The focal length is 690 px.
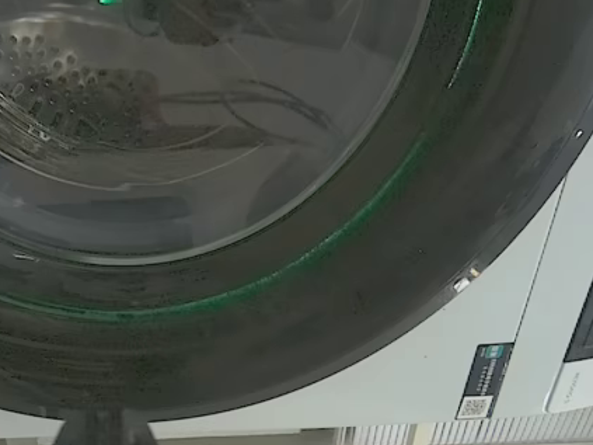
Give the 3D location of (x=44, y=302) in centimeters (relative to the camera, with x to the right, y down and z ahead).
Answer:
(-14.2, 4.4, 37.7)

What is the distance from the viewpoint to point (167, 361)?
0.387 metres

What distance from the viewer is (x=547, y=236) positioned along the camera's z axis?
0.467m

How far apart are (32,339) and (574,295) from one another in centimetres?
35.1

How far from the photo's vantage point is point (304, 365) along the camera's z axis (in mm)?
377

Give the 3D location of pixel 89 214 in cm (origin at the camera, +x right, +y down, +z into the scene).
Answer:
(-12.0, -0.6, 40.0)

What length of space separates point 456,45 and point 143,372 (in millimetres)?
231

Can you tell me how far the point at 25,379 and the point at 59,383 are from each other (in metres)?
0.021

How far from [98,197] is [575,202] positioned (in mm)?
284

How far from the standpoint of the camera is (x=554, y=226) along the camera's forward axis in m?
0.466

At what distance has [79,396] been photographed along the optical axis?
15.34 inches

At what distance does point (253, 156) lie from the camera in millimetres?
407

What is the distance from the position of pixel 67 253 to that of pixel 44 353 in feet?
0.201

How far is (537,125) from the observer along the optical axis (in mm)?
357

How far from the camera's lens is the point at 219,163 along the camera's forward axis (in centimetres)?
40.8

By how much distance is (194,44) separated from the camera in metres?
0.394

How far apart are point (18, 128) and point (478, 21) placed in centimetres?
24.1

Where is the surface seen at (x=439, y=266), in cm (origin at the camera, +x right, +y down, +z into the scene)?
(7.1, 2.4, 37.3)
